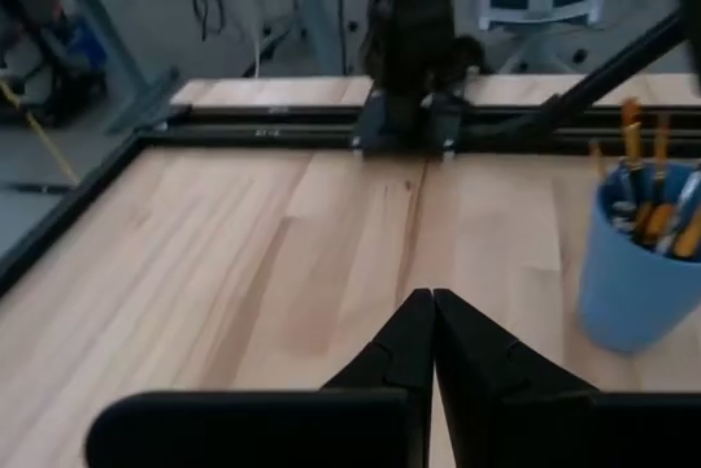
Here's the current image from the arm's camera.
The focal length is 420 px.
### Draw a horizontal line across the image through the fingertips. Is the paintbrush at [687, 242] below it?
no

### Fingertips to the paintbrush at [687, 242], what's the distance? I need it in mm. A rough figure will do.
162 millimetres

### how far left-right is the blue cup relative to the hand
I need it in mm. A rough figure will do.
131 millimetres to the right

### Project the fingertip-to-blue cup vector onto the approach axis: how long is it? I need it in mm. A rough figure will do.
117 millimetres

